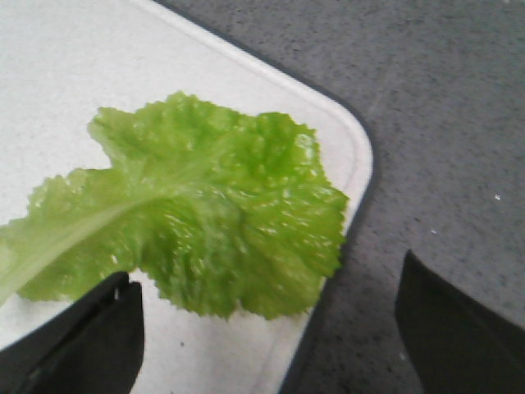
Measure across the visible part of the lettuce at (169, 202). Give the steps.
True size ≈ 14.0 cm
Edges: (32, 194), (342, 213)
Size in pixels = √((342 − 32)² + (213 − 194)²) = 311 px
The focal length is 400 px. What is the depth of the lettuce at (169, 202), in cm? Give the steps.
Depth = focal length × true size / size in pixels = 400 × 14.0 / 311 = 18.0 cm
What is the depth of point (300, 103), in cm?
23.9
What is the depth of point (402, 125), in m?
0.256
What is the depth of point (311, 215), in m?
0.188
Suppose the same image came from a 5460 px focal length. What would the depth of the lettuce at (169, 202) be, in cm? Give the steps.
Depth = focal length × true size / size in pixels = 5460 × 14.0 / 311 = 245.8 cm
